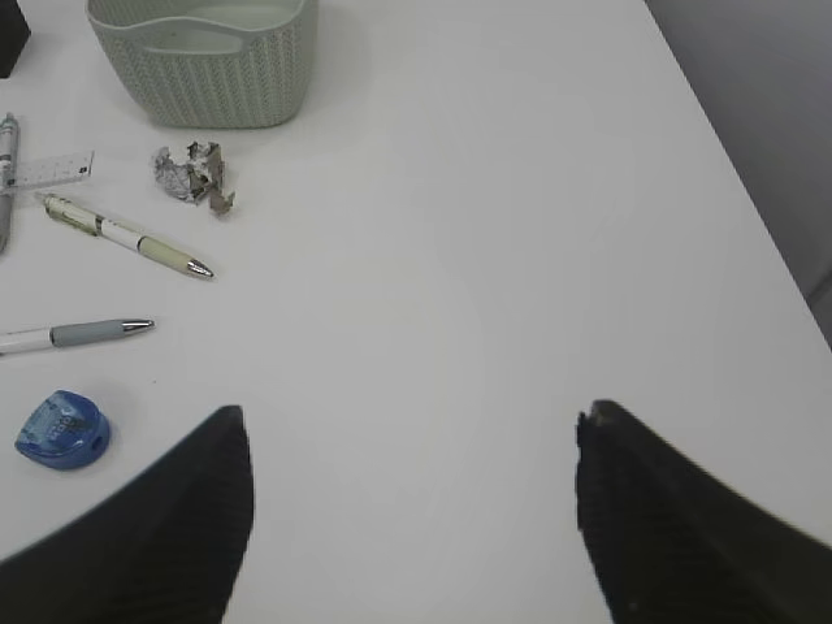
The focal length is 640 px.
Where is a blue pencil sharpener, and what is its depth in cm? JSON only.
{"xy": [65, 436], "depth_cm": 32.8}
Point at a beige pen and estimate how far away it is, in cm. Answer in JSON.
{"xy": [61, 208], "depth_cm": 43.5}
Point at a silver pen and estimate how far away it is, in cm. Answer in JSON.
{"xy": [9, 130], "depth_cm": 48.1}
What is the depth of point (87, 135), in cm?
49.3
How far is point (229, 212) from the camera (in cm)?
45.2
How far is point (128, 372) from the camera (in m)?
0.373
